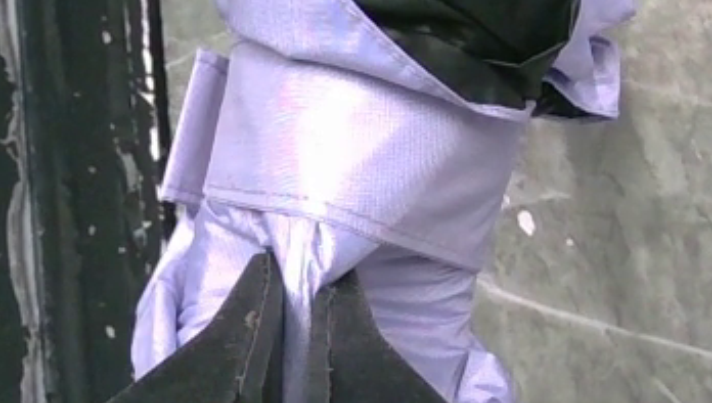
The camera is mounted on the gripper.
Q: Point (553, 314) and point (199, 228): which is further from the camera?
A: point (553, 314)
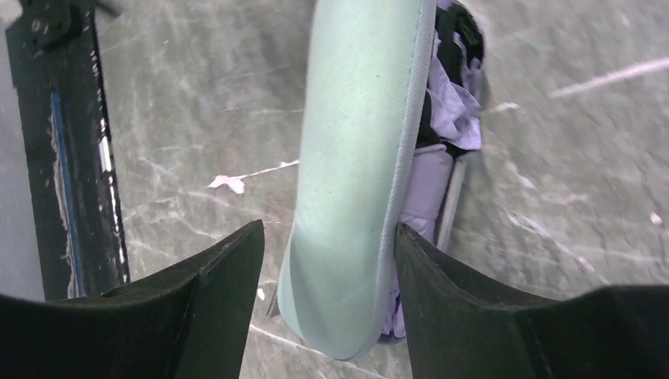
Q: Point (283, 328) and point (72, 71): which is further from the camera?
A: point (72, 71)
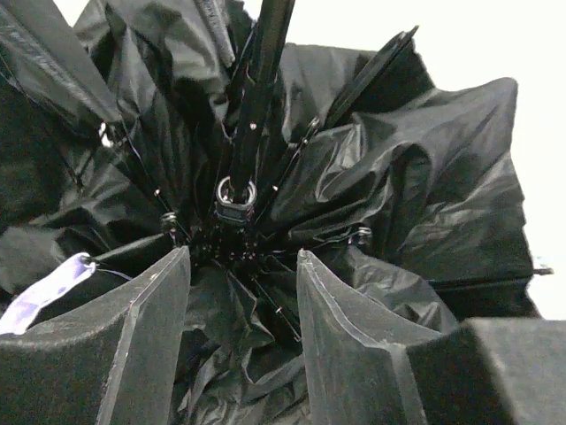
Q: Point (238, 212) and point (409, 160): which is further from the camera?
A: point (409, 160)
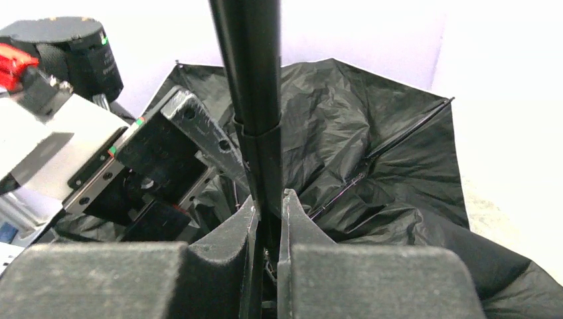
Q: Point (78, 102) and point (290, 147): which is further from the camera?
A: point (290, 147)
